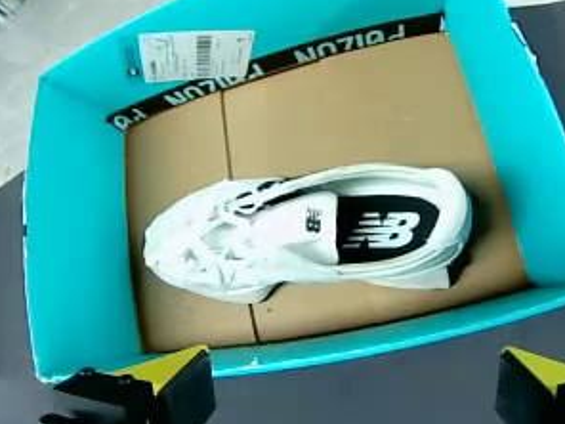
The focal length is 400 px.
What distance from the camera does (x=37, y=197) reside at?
12.46 inches

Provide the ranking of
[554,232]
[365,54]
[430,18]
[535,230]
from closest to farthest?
1. [554,232]
2. [535,230]
3. [430,18]
4. [365,54]

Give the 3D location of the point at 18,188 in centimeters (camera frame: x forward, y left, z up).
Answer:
(55.3, 43.8, 3.6)

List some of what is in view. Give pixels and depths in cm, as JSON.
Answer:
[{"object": "teal shoebox", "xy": [83, 235], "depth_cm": 36.6}]

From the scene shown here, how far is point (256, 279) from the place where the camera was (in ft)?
0.96

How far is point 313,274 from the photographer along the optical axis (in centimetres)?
27.4

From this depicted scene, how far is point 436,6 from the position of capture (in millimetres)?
327

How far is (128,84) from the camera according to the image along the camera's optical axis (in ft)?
1.28

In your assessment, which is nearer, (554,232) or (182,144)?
(554,232)

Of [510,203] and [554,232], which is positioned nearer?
[554,232]

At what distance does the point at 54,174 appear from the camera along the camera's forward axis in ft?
1.13

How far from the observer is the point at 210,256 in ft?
1.01

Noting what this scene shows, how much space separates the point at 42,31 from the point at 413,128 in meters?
2.64

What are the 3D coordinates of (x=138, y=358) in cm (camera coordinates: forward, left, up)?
(38.5, 15.7, -15.1)

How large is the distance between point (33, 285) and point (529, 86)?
397 mm

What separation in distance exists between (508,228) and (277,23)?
0.909 ft

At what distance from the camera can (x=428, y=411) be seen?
30.6cm

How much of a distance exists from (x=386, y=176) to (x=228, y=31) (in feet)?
0.65
